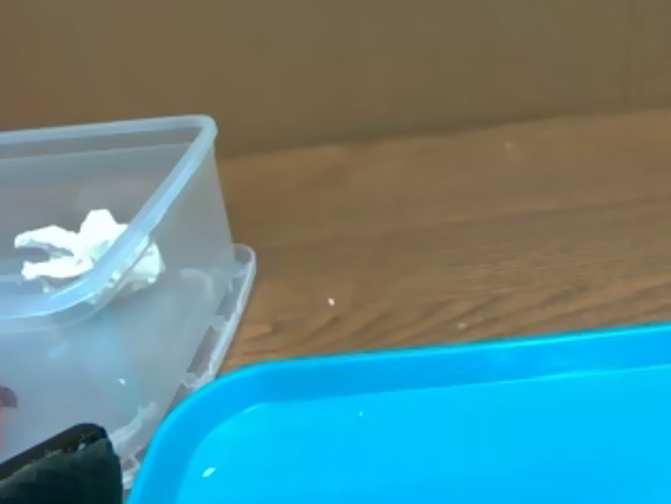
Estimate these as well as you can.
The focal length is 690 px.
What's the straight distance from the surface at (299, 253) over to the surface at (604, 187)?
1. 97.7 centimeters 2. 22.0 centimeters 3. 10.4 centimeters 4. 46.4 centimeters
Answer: 2.
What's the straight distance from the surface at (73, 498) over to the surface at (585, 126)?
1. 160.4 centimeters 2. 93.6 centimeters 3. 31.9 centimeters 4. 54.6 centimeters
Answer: 4.
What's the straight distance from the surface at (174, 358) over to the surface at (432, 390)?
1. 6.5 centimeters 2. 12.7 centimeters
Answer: 2.
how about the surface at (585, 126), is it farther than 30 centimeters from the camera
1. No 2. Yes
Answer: 2.
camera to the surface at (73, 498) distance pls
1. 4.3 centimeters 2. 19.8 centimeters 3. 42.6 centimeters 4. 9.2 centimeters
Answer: 4.
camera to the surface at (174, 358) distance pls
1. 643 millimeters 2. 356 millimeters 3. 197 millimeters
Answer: 2.
